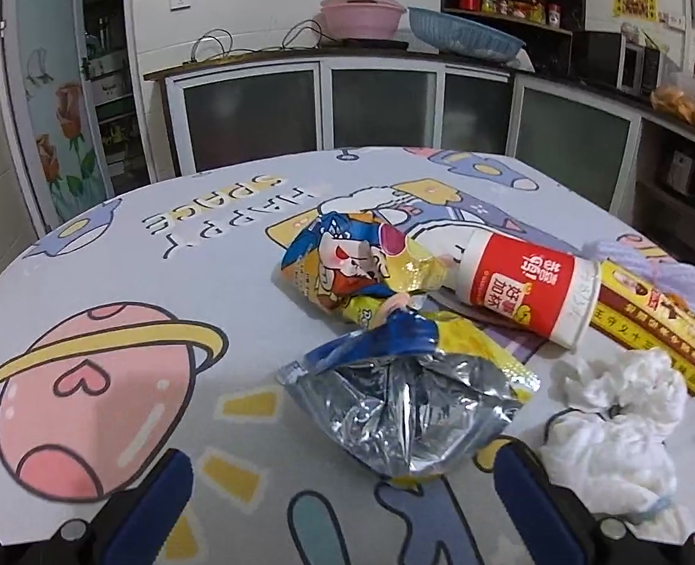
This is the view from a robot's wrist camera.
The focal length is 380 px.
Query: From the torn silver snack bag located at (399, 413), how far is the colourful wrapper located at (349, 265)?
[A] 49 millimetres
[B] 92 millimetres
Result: [B] 92 millimetres
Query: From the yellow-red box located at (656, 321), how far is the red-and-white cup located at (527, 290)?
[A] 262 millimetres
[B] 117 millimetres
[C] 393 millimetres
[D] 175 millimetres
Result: [B] 117 millimetres
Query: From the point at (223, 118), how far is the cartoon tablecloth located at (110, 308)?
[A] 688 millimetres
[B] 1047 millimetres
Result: [B] 1047 millimetres
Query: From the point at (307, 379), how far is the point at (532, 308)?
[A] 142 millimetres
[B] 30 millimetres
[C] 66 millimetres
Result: [A] 142 millimetres
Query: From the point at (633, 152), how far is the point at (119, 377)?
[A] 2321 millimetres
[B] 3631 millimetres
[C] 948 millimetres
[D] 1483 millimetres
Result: [D] 1483 millimetres
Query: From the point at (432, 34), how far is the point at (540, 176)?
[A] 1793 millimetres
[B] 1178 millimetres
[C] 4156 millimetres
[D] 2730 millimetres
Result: [B] 1178 millimetres
